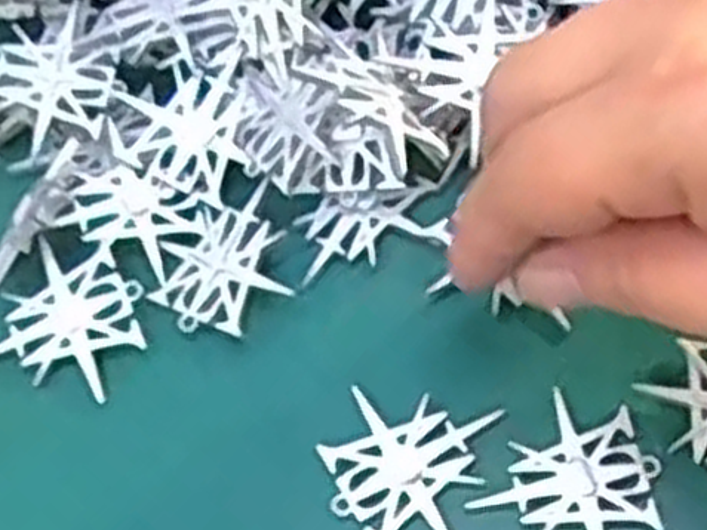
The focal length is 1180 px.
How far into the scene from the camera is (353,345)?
0.27 m

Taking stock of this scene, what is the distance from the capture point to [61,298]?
285 mm

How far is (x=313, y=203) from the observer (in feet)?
0.95

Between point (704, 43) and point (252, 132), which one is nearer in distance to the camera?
point (704, 43)

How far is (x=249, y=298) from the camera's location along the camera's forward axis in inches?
11.03

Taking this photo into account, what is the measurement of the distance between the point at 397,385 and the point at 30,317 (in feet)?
0.29

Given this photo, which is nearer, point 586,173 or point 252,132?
point 586,173

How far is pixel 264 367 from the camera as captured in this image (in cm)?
27.5

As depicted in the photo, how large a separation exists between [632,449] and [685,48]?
10.2 cm

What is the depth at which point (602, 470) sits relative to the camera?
252mm

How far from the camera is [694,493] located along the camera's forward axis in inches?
9.74

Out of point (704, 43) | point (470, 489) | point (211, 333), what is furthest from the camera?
point (211, 333)

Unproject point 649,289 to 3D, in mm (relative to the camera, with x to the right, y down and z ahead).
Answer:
(54, 4, 213)

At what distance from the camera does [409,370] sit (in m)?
0.27

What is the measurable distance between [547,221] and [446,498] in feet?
0.25

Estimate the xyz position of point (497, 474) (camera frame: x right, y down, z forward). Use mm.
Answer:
(31, 46, 255)

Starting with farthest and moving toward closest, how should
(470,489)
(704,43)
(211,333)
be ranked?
(211,333), (470,489), (704,43)

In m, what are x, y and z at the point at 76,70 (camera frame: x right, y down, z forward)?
(-0.069, -0.048, 0.303)

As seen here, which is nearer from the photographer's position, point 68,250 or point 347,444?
point 347,444

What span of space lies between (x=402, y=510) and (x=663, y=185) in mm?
100

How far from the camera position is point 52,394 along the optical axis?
0.917 ft

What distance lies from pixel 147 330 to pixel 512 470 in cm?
9.2
